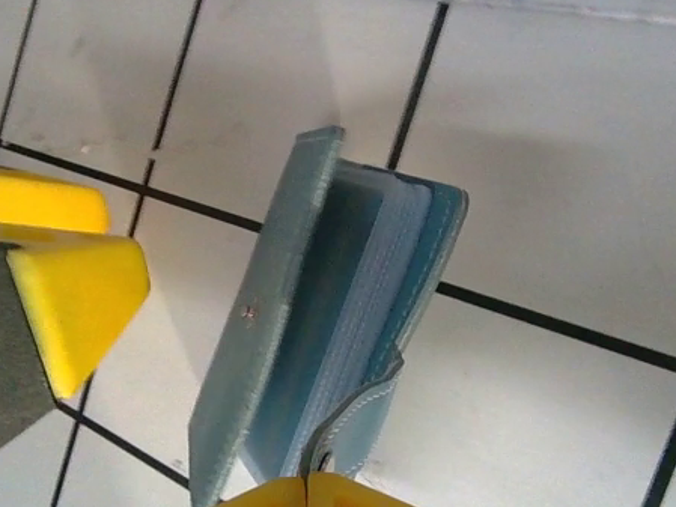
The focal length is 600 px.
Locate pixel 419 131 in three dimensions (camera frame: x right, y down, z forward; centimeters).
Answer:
(2.6, -3.9, 19.5)

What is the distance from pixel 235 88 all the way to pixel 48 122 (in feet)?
0.33

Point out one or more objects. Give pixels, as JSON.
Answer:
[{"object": "card holder", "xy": [315, 285]}]

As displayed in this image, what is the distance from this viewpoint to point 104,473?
230 millimetres

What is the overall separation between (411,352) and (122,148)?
14.8 cm

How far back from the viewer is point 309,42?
215 mm

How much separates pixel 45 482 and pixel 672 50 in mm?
275

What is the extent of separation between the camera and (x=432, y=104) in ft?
0.64

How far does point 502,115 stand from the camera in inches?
7.30

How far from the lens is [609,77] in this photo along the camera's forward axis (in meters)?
0.17

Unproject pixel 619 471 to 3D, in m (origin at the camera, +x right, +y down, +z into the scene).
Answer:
(0.075, 0.059, 0.161)

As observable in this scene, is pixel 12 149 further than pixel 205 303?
Yes

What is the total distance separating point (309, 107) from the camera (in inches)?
8.34

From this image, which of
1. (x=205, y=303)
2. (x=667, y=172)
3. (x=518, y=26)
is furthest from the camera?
(x=205, y=303)

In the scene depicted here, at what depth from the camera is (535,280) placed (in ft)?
0.58

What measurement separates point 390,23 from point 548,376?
0.404 ft

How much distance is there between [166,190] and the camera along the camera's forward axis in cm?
23.4

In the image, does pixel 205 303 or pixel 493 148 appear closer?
pixel 493 148
